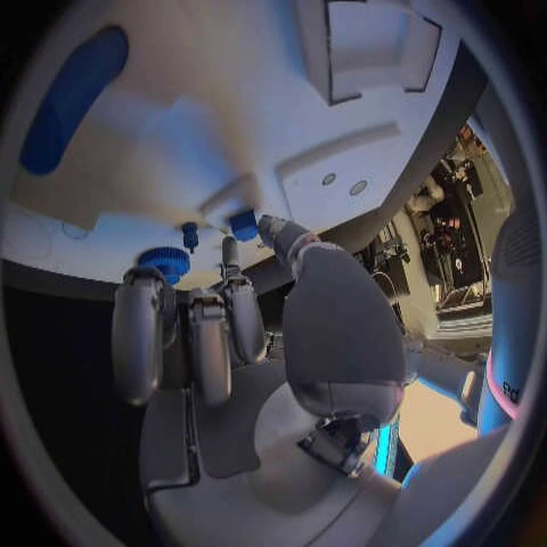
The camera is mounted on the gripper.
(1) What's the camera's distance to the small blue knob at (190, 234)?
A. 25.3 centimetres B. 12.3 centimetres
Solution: B
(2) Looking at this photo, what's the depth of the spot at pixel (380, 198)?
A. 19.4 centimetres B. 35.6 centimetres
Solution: A
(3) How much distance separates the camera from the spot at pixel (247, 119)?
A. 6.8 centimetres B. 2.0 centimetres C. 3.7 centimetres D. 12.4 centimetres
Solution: A
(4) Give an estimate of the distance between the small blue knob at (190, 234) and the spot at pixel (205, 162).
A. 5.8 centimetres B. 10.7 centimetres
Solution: A
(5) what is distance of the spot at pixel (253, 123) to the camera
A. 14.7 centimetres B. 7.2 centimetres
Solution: B
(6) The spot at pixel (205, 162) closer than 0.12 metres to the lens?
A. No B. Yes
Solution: B
